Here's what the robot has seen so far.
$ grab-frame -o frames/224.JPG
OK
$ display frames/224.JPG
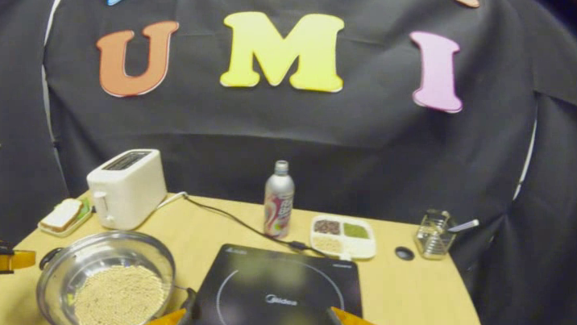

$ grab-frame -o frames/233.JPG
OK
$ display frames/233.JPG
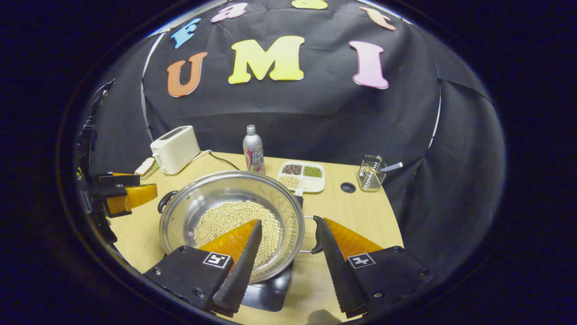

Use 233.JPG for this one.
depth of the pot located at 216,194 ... 30.3 cm.
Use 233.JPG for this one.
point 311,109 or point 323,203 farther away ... Point 311,109.
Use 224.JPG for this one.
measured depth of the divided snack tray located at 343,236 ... 59.7 cm.
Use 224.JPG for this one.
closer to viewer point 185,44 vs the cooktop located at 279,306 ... The cooktop located at 279,306.
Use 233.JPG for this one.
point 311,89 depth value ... 52.3 cm.
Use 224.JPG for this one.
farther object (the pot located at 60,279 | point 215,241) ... Point 215,241.
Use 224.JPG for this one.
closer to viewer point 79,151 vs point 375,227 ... Point 375,227.
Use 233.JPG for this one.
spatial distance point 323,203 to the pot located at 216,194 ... 28.4 cm.
